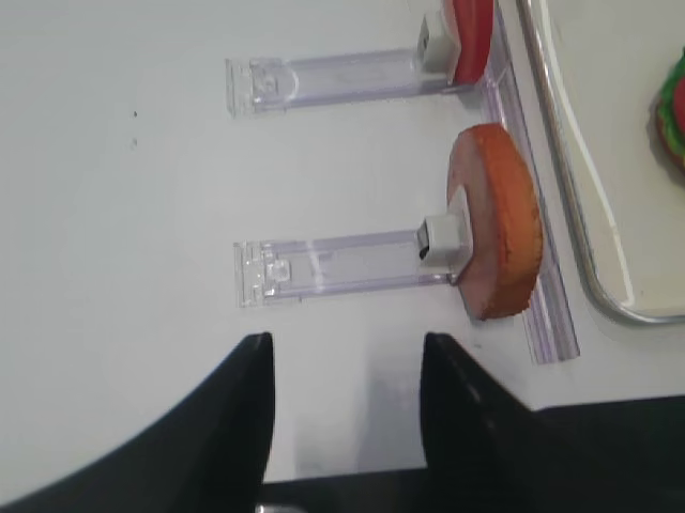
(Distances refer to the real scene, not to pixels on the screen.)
> How far from point (x=485, y=300) is point (x=65, y=436)?
about 23.3 cm
> How far from point (x=574, y=60) is point (x=474, y=448)?
about 33.7 cm
> How far from point (x=149, y=39) is point (x=311, y=388)?
about 25.8 cm
> quick q: point (x=474, y=448) farther from cam than point (x=311, y=388)?
nope
